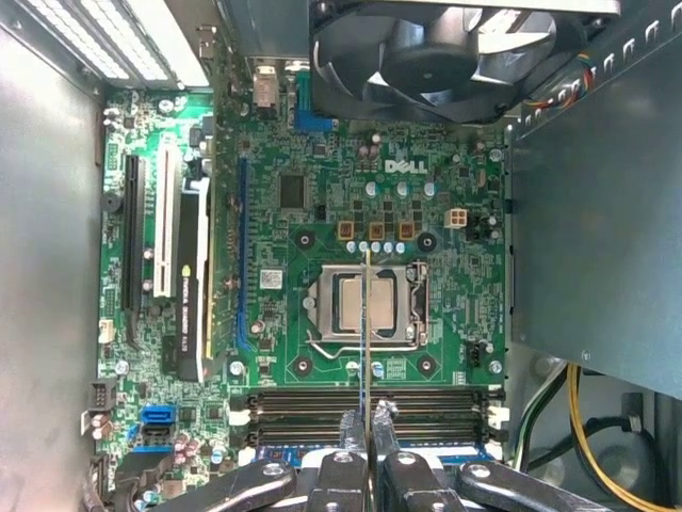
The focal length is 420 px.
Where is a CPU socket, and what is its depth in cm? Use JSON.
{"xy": [399, 290], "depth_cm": 25.3}
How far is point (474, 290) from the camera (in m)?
0.262
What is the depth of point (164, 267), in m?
0.236
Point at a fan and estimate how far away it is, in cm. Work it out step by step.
Pixel: (401, 61)
Edge pixels: (311, 58), (560, 66)
Size in pixels = √((560 − 311)² + (66 − 58)²) = 249 px
Physical size ≈ 9.3 cm
Distance from the camera = focal length × physical size / size in pixels = 420 × 9.3 / 249 = 15.7 cm
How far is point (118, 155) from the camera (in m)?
0.249
